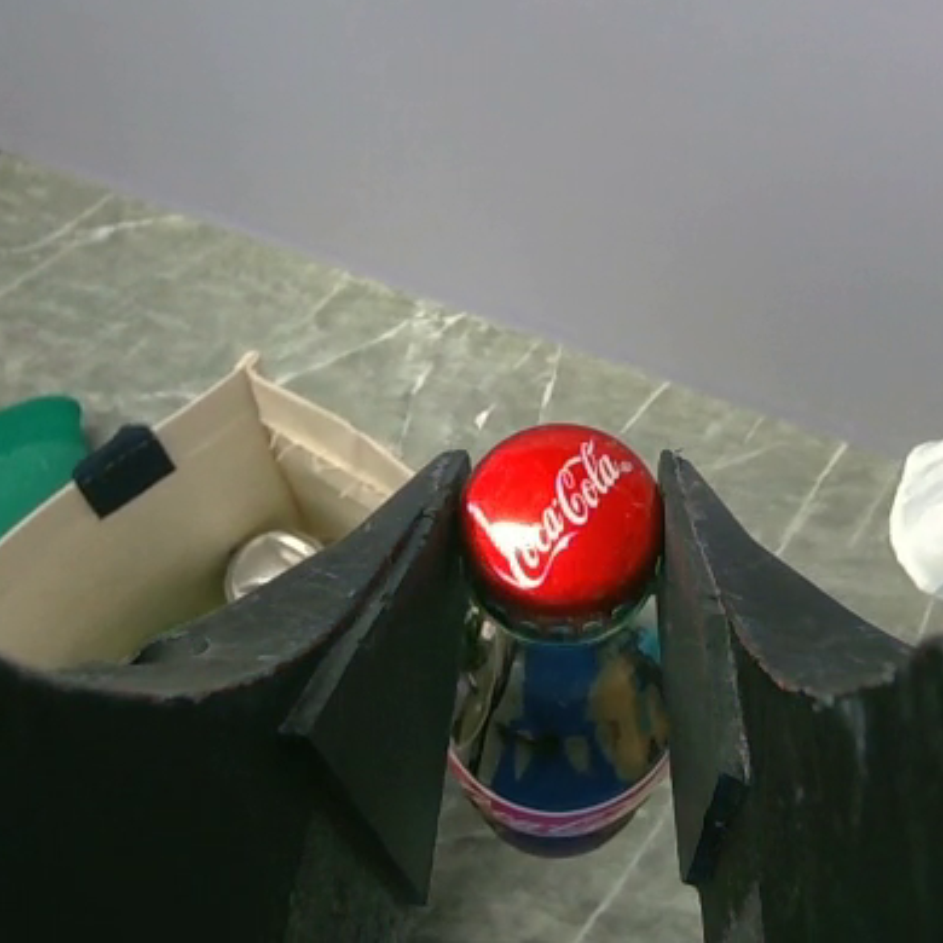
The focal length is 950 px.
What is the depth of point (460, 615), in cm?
13.8
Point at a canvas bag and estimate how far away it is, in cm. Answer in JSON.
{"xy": [81, 586], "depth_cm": 43.3}
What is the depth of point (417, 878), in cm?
10.8
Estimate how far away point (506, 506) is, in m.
0.12
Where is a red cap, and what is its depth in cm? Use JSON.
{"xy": [564, 513], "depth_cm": 12.2}
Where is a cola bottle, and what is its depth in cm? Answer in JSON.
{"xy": [559, 738], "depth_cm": 17.0}
